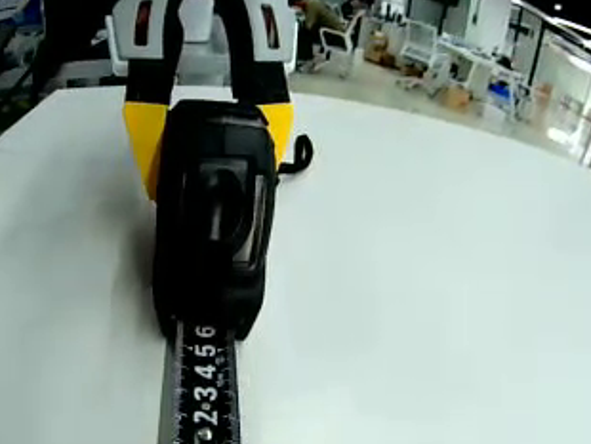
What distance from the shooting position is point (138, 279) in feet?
0.605

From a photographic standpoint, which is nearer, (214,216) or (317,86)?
(214,216)

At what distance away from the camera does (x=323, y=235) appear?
247 millimetres

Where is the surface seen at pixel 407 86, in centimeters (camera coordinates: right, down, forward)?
(124.7, -145.0, 409.1)

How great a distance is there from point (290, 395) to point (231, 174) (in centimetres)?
8.8

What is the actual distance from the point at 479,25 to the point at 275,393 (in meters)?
5.935

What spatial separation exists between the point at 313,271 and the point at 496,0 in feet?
19.500

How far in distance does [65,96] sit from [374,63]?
179.07 inches

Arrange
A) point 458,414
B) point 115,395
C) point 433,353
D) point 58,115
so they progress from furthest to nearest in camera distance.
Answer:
point 58,115 → point 433,353 → point 458,414 → point 115,395

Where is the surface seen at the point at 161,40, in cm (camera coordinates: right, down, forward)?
(-6.0, -8.8, 17.2)

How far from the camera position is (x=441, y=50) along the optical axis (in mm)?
3870

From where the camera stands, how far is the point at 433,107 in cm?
358.3

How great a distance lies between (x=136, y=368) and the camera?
142 mm

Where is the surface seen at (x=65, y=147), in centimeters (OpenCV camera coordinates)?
(-19.1, -6.8, 29.9)

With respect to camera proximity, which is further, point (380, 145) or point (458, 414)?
point (380, 145)

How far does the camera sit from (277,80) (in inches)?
7.84

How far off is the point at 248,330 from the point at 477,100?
180.53 inches

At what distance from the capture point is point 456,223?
0.989 ft

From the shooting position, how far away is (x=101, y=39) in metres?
0.838

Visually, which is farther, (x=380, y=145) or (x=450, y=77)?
(x=450, y=77)

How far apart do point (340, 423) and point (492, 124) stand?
13.395 feet

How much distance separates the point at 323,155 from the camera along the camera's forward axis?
35.7cm

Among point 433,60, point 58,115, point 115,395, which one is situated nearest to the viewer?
point 115,395
